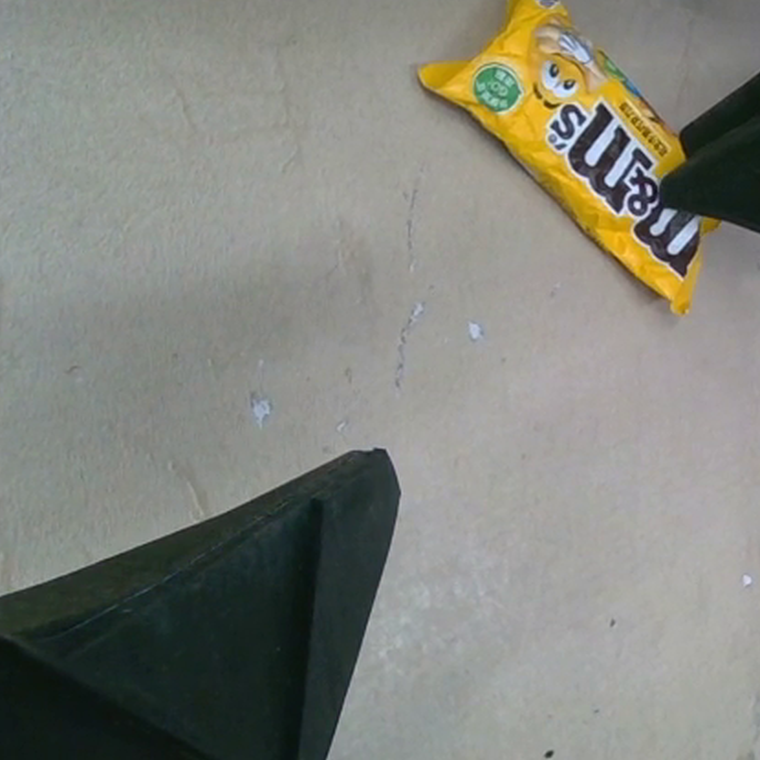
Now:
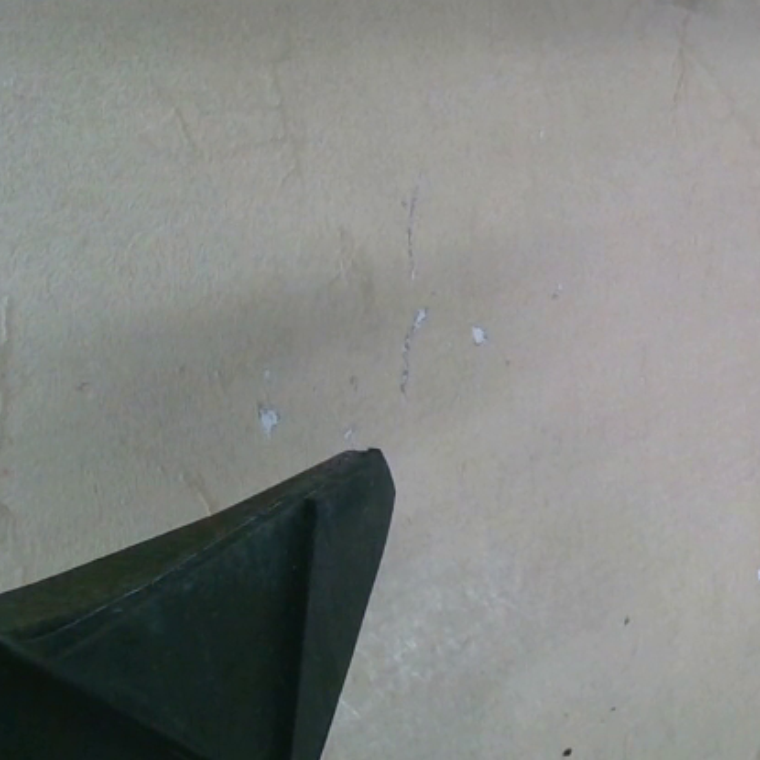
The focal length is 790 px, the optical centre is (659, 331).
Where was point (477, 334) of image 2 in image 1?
[473, 330]
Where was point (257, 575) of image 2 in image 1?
on the gripper
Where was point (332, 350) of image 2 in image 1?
[327, 341]
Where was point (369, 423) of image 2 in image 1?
[362, 417]
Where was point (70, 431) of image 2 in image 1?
[58, 415]
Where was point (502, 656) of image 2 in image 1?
[488, 655]
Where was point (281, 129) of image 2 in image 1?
[283, 114]
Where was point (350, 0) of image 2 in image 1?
out of view
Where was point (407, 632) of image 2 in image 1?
[393, 629]
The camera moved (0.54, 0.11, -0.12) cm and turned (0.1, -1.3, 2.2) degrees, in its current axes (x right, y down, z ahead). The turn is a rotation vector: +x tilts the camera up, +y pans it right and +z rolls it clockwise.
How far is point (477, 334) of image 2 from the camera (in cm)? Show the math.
Match in image 1: (473, 330)
Lens distortion: small
Corrected for the turn = (473, 330) rotated by (-0.1, 1.3, -2.2) degrees = (492, 338)
Shift in x = 492 - 477 = 15 px
Pixels from centre = 492 - 659 = -167 px
Depth = (focal length * move right - pixels from centre * move ahead) / shift = (790 * 0.54 - (-167) * (-0.12)) / 15 = (426.6 - 20.04) / 15 = 406.56 / 15 = 27.1 cm
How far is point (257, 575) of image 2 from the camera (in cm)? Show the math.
Match in image 1: it moves with the camera, so can't triangulate
Depth ≈ 10.1 cm
